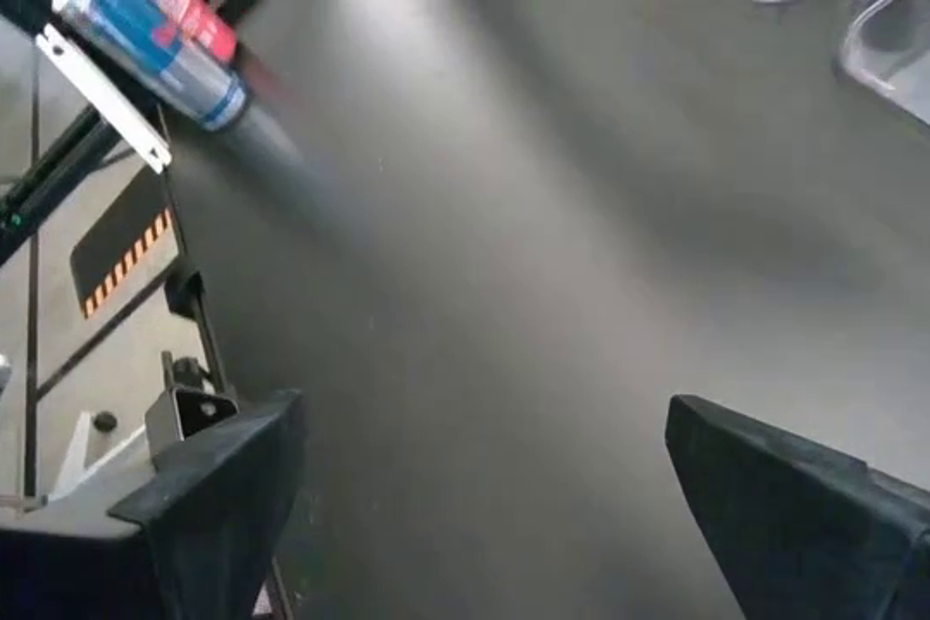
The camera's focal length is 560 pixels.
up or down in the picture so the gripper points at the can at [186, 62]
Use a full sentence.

Per the wrist feed, pointing the jaws at the can at [186, 62] needs a move up.

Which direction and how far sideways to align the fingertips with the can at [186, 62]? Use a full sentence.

The horizontal offset in the image from the tool tip to the can at [186, 62] is 204 mm left.

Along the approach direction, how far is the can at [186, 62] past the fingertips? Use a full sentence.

The forward offset of the can at [186, 62] from the gripper's fingertips along the gripper's pointing direction is 377 mm.

